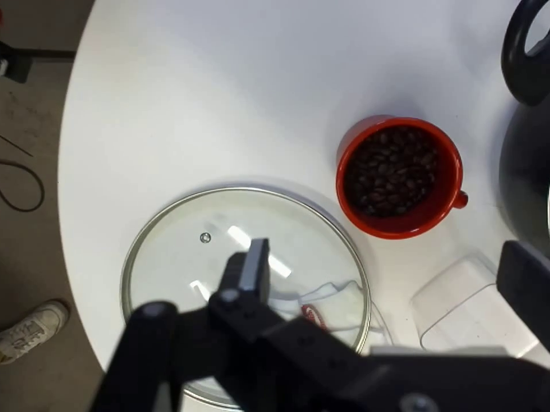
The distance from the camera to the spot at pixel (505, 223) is 0.394 metres.
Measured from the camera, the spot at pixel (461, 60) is 0.346 metres away.
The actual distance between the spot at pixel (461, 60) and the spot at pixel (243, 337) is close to 0.334 metres.
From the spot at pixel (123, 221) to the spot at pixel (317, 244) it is 0.190 metres.
